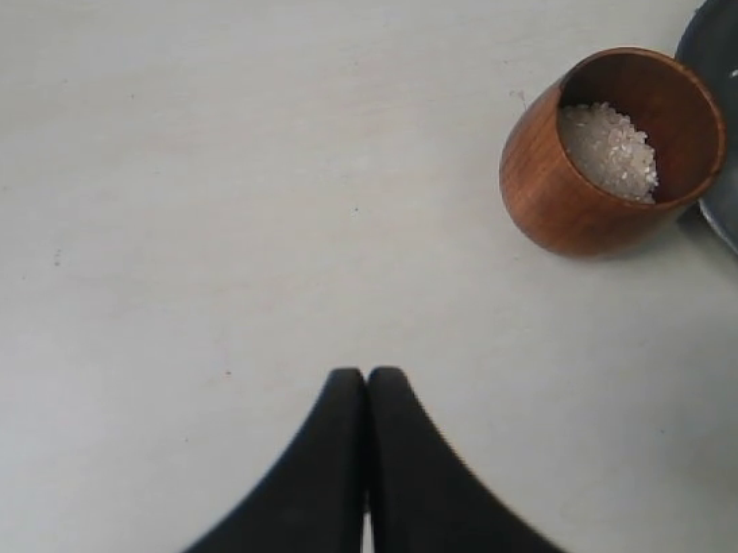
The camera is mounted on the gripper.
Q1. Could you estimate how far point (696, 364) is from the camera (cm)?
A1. 31.0 cm or so.

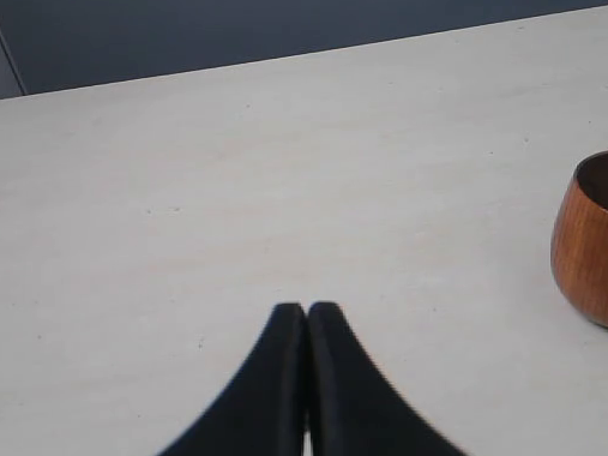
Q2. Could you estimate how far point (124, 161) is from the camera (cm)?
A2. 51.1 cm or so.

